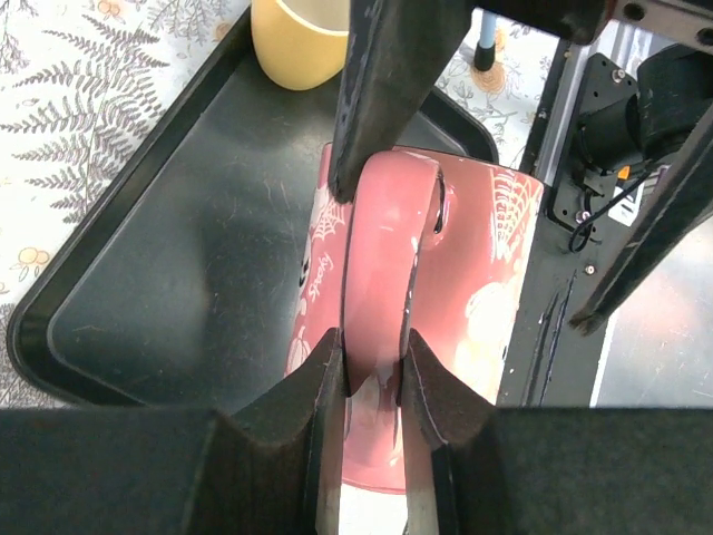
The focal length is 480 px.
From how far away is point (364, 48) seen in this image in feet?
0.364

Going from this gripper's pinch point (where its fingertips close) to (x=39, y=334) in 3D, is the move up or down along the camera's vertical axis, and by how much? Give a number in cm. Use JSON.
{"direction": "down", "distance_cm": 2.2}

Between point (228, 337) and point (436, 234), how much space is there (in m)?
0.246

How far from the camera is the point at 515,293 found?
6.55 inches

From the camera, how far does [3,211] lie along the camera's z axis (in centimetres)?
31.6

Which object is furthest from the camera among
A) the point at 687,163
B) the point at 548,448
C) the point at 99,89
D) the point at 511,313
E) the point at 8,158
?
the point at 99,89

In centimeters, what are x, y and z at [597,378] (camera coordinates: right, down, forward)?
(24.2, 11.1, 46.4)

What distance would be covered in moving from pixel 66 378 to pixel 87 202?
0.116 m

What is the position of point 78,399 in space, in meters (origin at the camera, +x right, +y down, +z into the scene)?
(-0.171, 0.082, 0.304)

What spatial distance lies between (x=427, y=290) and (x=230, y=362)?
0.242 meters

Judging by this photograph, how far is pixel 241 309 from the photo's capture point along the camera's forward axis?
358 mm

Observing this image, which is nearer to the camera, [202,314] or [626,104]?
[202,314]

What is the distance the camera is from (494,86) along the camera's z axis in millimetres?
460

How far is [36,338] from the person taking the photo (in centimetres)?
30.6

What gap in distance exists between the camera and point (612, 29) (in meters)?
0.525

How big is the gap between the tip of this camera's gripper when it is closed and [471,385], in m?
0.039

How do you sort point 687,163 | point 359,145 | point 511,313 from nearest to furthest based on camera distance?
point 687,163, point 359,145, point 511,313

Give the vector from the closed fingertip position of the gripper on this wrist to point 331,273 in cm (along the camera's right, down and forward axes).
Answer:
(-1.5, -1.8, 1.0)

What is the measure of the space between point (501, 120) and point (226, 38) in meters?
0.259

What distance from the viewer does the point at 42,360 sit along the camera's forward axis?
0.304m

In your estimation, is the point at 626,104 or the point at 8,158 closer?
the point at 8,158

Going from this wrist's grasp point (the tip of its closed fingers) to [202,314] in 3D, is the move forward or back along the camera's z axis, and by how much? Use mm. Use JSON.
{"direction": "forward", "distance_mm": 200}

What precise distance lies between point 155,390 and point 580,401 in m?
0.380

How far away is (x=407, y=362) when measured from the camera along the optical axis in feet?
0.374

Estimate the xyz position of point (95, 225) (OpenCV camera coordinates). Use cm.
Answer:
(-16.6, -2.7, 31.4)

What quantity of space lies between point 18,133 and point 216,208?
0.428ft

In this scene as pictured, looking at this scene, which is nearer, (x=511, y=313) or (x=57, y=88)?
(x=511, y=313)
